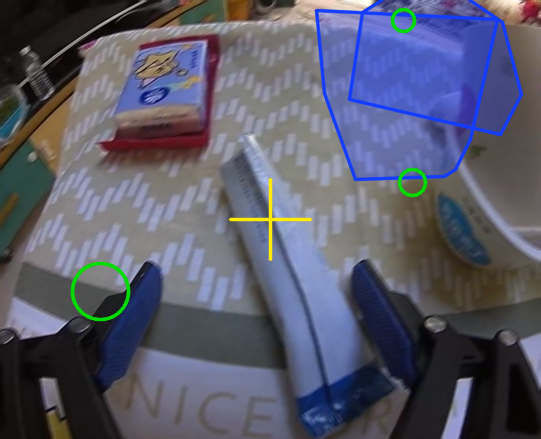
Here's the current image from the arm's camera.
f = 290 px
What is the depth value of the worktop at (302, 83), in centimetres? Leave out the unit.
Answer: 17.8
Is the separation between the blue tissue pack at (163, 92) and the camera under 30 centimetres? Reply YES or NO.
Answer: YES
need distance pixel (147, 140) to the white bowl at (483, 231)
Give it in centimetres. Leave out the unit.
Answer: 17.2
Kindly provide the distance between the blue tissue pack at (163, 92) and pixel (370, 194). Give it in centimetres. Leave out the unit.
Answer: 12.4
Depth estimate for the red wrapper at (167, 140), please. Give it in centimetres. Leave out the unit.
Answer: 14.7
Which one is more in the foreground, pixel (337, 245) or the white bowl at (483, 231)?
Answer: white bowl at (483, 231)
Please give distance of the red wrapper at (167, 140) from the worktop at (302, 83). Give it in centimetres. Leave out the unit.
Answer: 9.9
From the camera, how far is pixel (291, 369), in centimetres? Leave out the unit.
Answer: 9.3
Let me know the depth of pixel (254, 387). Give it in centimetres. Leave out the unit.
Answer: 9.6
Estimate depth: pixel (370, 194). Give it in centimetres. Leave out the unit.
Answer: 14.0
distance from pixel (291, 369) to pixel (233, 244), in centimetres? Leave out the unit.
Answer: 5.9
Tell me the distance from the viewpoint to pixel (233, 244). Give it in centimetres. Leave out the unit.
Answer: 12.6
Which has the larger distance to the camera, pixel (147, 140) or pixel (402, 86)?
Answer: pixel (402, 86)
